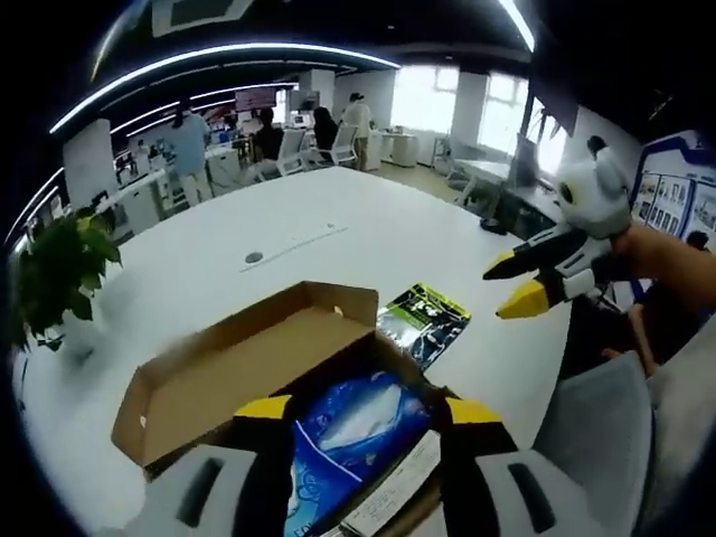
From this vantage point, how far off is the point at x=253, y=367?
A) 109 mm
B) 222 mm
B

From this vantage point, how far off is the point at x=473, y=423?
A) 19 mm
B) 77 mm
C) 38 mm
B

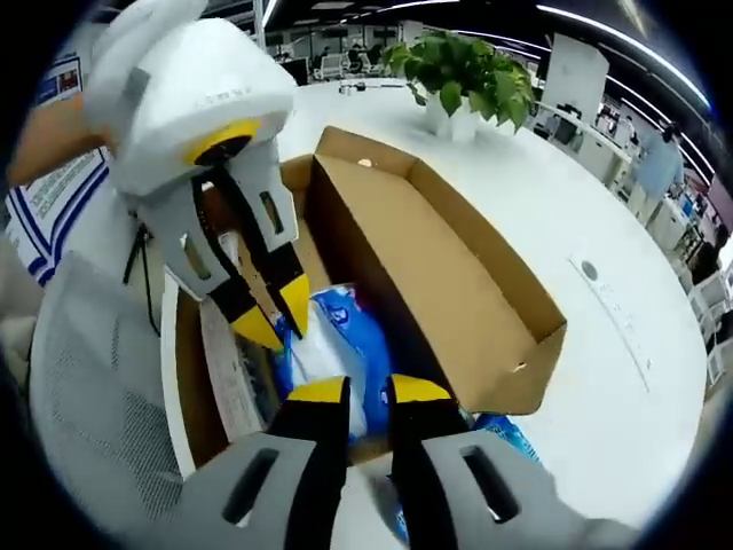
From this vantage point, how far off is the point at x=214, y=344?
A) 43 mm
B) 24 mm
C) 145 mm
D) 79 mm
C

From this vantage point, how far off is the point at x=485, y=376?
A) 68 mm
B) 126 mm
B

